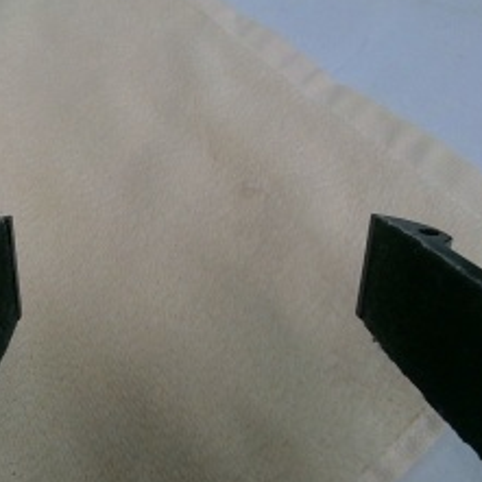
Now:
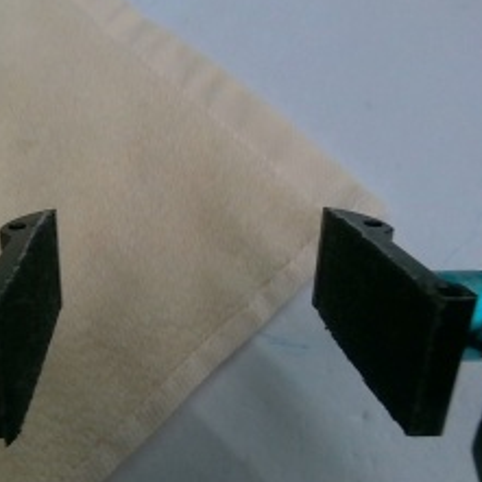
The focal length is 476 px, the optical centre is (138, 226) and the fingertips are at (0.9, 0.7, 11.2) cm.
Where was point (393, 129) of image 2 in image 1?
out of view
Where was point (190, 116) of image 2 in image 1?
[402, 175]
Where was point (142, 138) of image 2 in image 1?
[359, 192]
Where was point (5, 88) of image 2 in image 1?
[221, 139]
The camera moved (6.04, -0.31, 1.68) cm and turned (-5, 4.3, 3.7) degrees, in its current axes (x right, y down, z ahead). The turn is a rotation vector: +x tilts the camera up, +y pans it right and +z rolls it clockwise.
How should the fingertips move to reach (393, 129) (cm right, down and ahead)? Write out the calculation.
Same point in image 1: out of view, so can't triangulate
Depth ≈ 14.4 cm
Right of the camera = (x - centre x) * depth / focal length = (393 - 138) * 14.4 / 476 = 7.7 cm
Down from the camera = (y - centre y) * depth / focal length = (129 - 226) * 14.4 / 476 = -2.9 cm
Offset = (right, down, depth) - fingertips = (7.7, -2.9, 14.4) - (0.9, 0.7, 11.2) = (6.8, -3.6, 3.2) cm
Is that point where the fingertips would close? no
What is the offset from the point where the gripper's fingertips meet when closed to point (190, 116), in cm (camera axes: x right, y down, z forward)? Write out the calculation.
Same point in image 1: (402, 175)
Lens distortion: small
Without the rotation = (402, 175) rotated by (5, -4.3, -3.7) degrees = (355, 120)
Disparity in x = 355 - 190 = 165 px
Pixels from centre = 355 - 138 = 217 px
Depth = (focal length * move right - pixels from centre * move ahead) / disparity = (476 * 6.04 - 217 * 1.68) / 165 = (2875.04 - 364.56) / 165 = 2510.48 / 165 = 15.2 cm
Right of the camera = (x - centre x) * depth / focal length = (190 - 138) * 15.2 / 476 = 1.7 cm
Down from the camera = (y - centre y) * depth / focal length = (116 - 226) * 15.2 / 476 = -3.5 cm
Offset = (right, down, depth) - fingertips = (1.7, -3.5, 15.2) - (0.9, 0.7, 11.2) = (0.8, -4.2, 4.0) cm
Is that point where the fingertips would close? no
